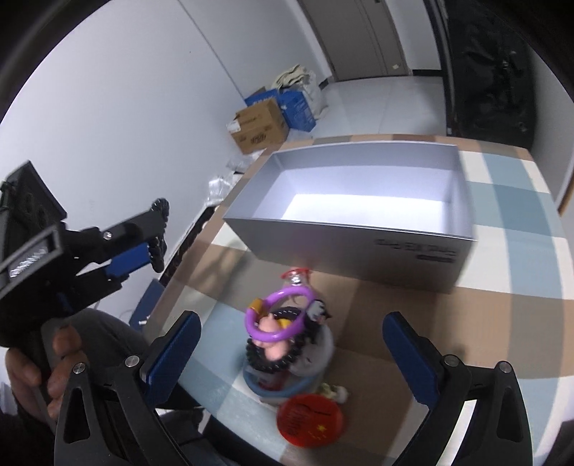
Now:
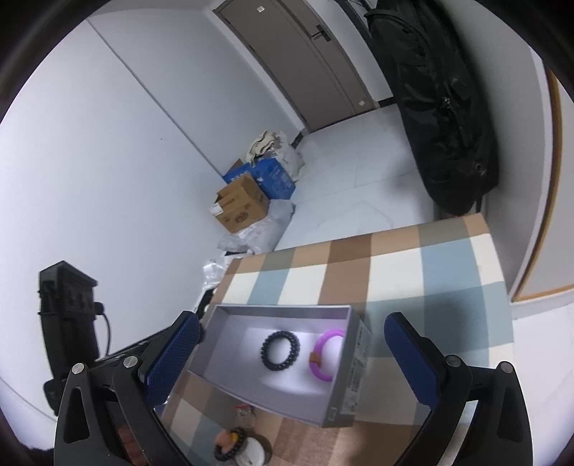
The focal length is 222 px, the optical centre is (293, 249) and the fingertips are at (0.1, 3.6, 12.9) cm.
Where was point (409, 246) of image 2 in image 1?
[471, 149]
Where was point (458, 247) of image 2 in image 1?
[512, 162]
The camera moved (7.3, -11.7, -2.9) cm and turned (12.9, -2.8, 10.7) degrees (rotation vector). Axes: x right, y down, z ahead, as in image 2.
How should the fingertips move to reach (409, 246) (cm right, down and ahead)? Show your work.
In image 1: (471, 149)
Lens distortion: too large to triangulate
Depth by eye: about 23.3 cm
Right of the camera: about 13.5 cm
Down from the camera: about -0.3 cm
From the fingertips = (right, down, depth) - fingertips = (13.5, -0.3, 23.3) - (0.1, 3.6, 12.9) = (13.4, -3.9, 10.4) cm
Between the fingers? no
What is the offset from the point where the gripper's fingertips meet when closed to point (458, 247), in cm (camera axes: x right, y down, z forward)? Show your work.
In image 1: (512, 162)
Lens distortion: too large to triangulate
Depth by eye: about 18.9 cm
Right of the camera: about 17.8 cm
Down from the camera: about -0.1 cm
From the fingertips = (right, down, depth) - fingertips = (17.8, -0.1, 18.9) - (0.1, 3.6, 12.9) = (17.7, -3.7, 6.0) cm
Between the fingers? no
